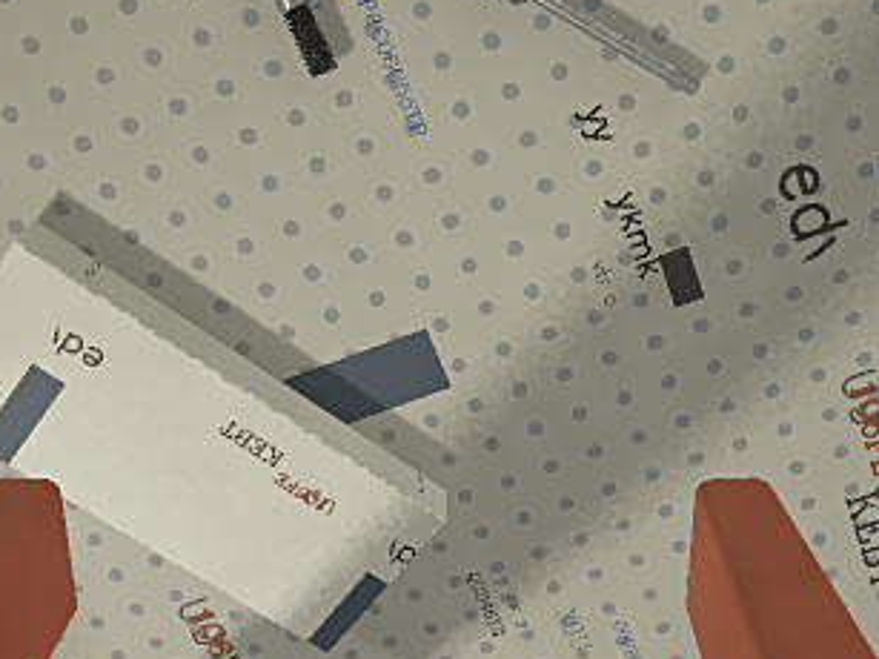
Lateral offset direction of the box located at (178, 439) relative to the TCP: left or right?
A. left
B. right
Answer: A
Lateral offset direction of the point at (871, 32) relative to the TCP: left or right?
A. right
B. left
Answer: A
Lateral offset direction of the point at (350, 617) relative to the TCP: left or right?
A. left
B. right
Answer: A
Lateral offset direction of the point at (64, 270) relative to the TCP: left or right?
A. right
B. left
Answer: B
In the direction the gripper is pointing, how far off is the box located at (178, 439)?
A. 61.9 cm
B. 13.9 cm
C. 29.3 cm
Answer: C
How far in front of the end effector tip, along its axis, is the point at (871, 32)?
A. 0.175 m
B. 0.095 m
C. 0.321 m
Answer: C
